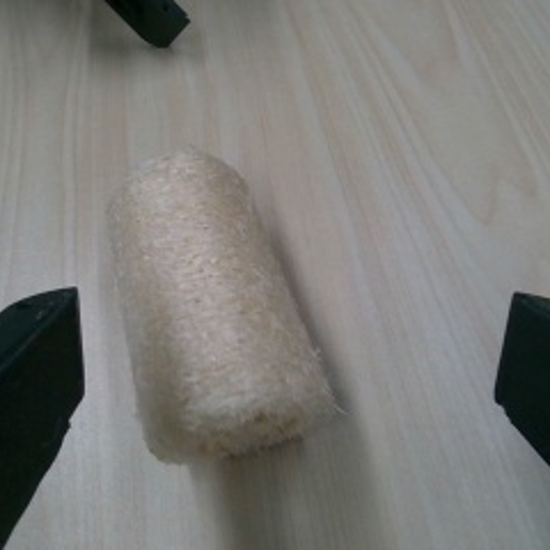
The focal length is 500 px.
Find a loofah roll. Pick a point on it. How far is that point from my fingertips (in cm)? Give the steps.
Where the fingertips would meet: pixel (279, 303), depth ≈ 11.2 cm
Loofah roll: pixel (214, 303), depth ≈ 11.8 cm
Forward = object depth - fingertip depth = 11.8 - 11.2 = 0.6 cm
Right of the fingertips ≈ -1.5 cm
Down from the fingertips ≈ 0.0 cm
Distance = sqrt(forward^2 + right^2 + down^2) = sqrt(0.6^2 + (-1.5)^2 + 0.0^2) = 1.6 cm
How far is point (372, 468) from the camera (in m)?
0.145
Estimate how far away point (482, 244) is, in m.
0.178
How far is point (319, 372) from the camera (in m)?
0.121
